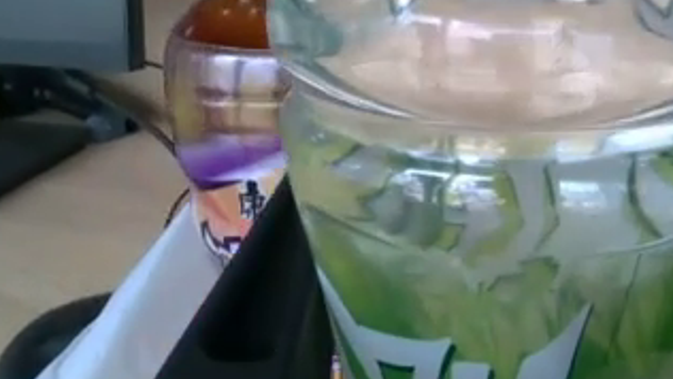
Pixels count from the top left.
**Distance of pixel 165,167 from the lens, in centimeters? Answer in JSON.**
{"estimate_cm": 59.0}

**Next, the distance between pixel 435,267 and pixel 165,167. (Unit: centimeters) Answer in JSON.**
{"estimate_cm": 53.1}

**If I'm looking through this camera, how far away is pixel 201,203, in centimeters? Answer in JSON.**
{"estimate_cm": 20.0}

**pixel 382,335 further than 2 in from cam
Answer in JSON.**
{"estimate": true}

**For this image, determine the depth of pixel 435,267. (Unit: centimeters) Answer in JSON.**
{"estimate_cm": 8.0}

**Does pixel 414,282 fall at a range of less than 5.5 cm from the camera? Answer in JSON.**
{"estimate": false}

